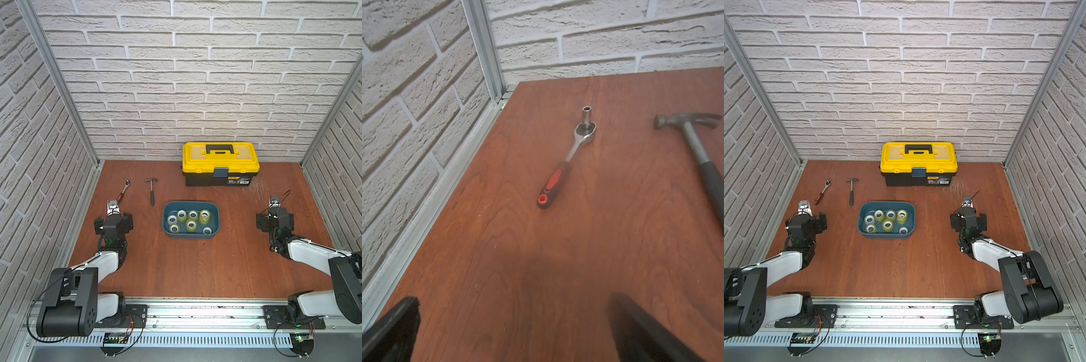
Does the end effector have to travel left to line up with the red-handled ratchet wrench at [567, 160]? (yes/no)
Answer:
no
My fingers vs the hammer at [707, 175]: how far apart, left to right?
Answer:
right by 195 millimetres
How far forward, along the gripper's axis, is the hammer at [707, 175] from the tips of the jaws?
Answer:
about 127 millimetres
